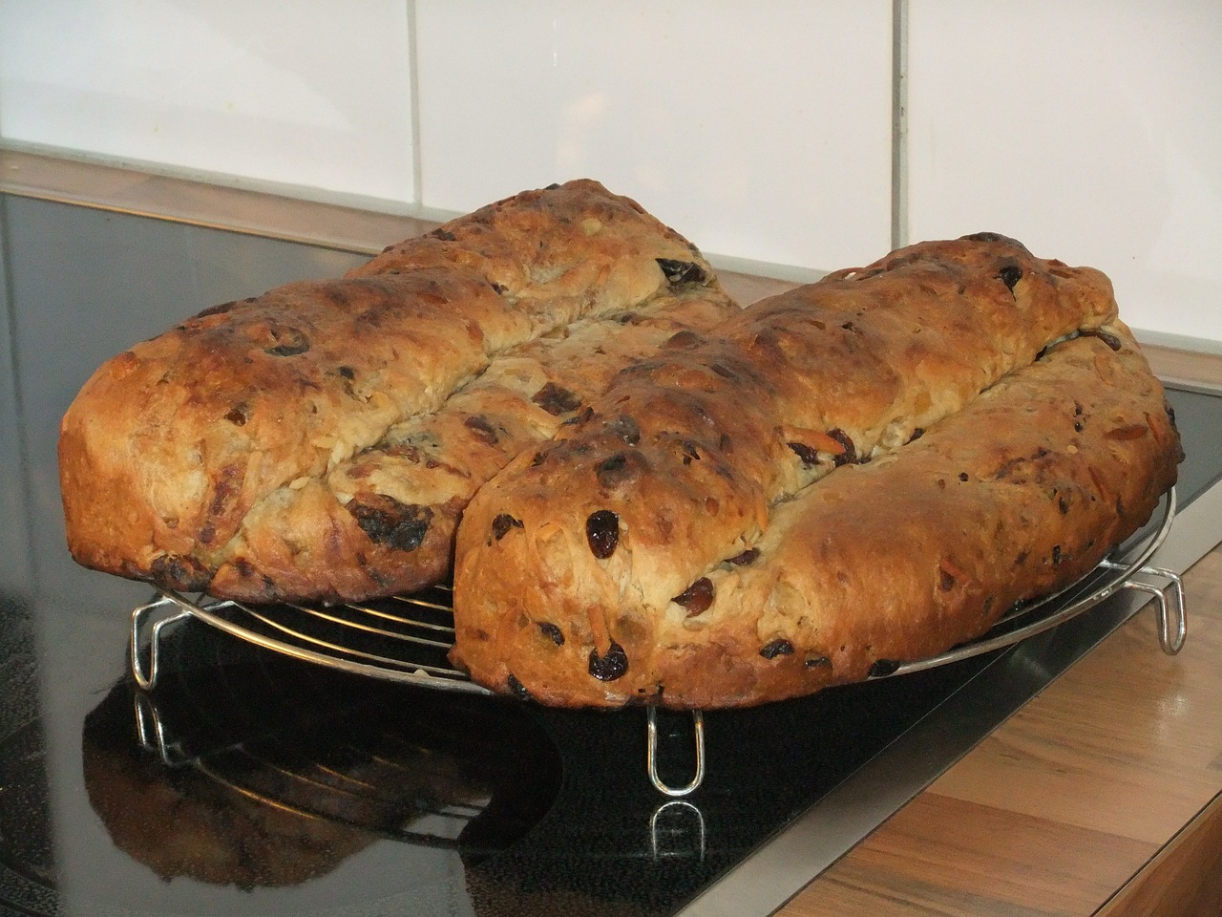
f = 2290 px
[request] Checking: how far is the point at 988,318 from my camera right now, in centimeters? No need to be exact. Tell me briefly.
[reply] The camera sees the point at 988,318 at a depth of 71 centimeters.
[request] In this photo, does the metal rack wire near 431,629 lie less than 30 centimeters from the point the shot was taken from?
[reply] Nope
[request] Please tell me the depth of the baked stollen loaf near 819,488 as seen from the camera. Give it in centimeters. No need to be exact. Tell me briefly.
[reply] The baked stollen loaf near 819,488 is at a depth of 63 centimeters.
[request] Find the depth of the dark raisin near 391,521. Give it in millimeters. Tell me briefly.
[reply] Measured from the camera, the dark raisin near 391,521 is 637 millimeters away.
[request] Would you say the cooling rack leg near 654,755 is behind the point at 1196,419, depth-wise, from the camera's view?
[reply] Nope
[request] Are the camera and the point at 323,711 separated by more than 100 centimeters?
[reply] Nope
